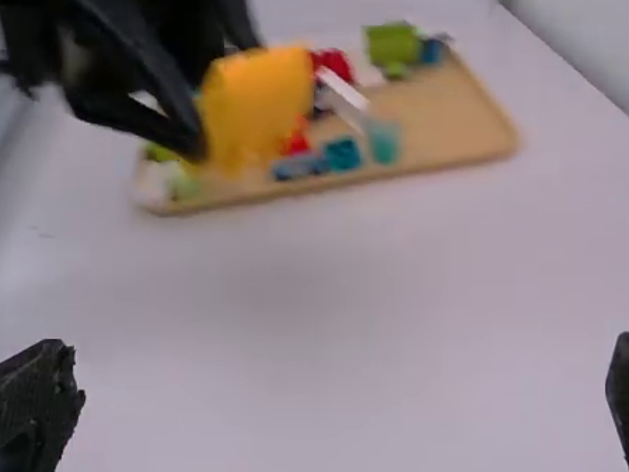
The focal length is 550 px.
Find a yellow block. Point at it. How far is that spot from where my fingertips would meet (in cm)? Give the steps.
Where the fingertips would meet: pixel (341, 367), depth ≈ 9.5 cm
Yellow block: pixel (257, 90), depth ≈ 16.4 cm
Forward = object depth - fingertip depth = 16.4 - 9.5 = 6.9 cm
Right of the fingertips ≈ -2.5 cm
Down from the fingertips ≈ -5.7 cm
Distance = √(forward² + right² + down²) = √(6.9² + (-2.5)² + (-5.7)²) = 9.3 cm
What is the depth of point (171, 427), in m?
0.343
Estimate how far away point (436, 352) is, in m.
0.371
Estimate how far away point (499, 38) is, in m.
0.754
